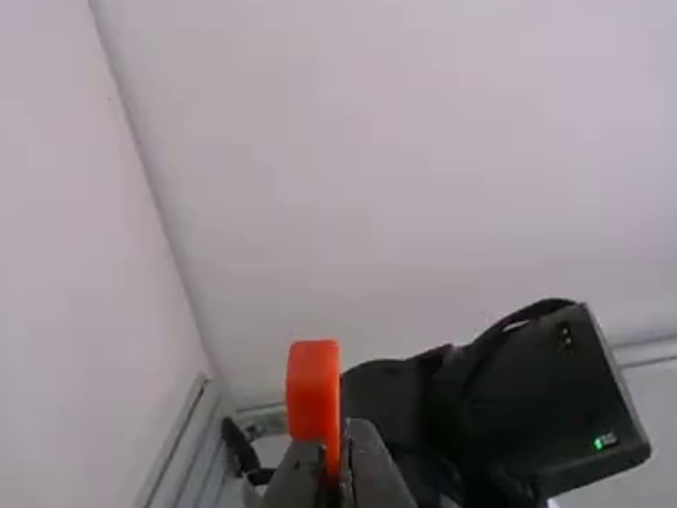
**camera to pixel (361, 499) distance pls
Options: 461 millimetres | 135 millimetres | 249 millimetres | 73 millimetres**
73 millimetres

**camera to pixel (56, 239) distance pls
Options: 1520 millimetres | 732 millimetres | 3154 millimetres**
732 millimetres

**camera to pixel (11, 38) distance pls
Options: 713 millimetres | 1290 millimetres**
713 millimetres

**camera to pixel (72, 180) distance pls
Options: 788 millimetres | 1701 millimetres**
788 millimetres

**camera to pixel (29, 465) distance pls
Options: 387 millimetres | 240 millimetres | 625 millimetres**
625 millimetres

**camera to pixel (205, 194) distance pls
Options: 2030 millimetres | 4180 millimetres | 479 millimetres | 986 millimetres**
986 millimetres

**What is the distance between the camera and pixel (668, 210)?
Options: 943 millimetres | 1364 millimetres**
943 millimetres

